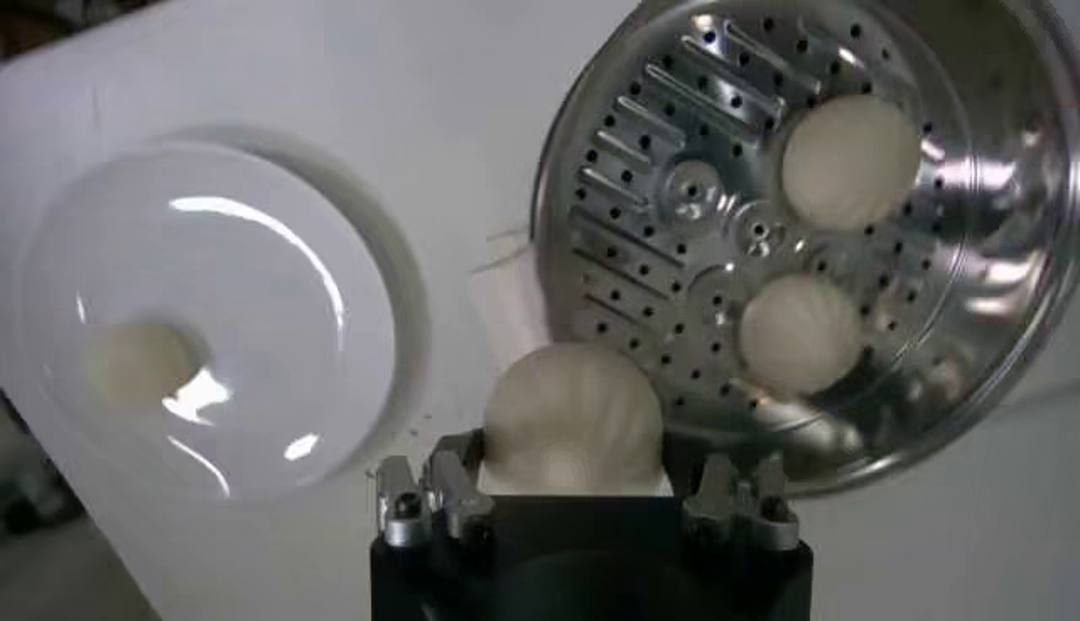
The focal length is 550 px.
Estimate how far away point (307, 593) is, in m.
0.581
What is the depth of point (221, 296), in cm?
49.1
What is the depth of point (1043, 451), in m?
0.569
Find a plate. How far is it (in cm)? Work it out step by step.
Position in the image: (193, 248)
Edge pixels: (63, 197), (354, 448)
Size in the image = √((354 - 63)² + (448 - 197)²) = 384 px
Real size ≈ 32.4 cm
Depth = focal length · real size / size in the image = 550 · 32.4 / 384 = 46.4 cm
